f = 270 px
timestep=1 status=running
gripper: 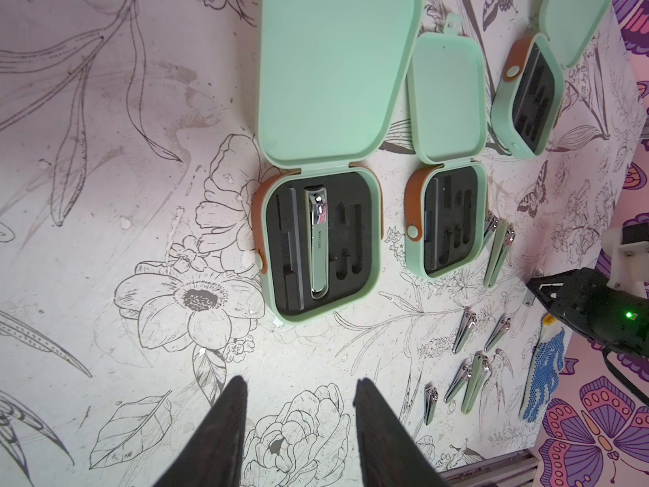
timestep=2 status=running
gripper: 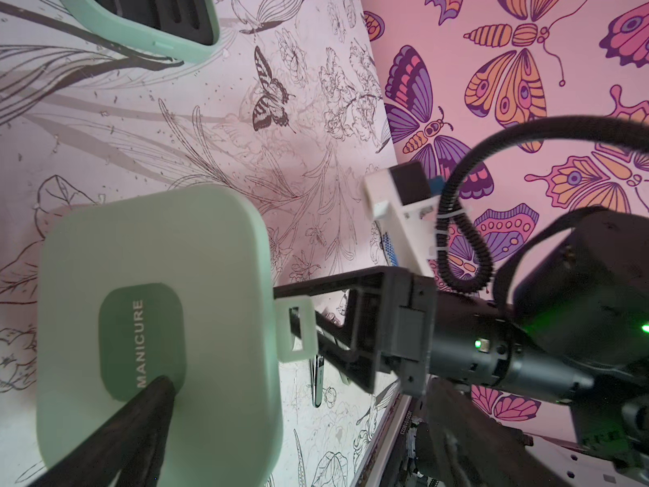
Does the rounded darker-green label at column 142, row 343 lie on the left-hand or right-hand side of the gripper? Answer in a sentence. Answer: It's left for the rounded darker-green label at column 142, row 343.
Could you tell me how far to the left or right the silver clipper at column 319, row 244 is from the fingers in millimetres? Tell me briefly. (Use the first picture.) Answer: Estimate: 13 millimeters right.
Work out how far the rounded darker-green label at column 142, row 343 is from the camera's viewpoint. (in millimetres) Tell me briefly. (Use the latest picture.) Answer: Estimated at 101 millimeters.
